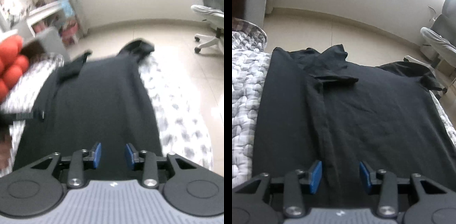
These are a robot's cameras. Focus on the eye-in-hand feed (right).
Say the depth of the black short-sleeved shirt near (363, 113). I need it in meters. about 0.225 m
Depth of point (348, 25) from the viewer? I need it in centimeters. about 177.5 cm
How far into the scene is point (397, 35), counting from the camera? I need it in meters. about 1.907 m
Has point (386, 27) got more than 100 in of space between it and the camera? no
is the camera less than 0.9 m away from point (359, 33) no
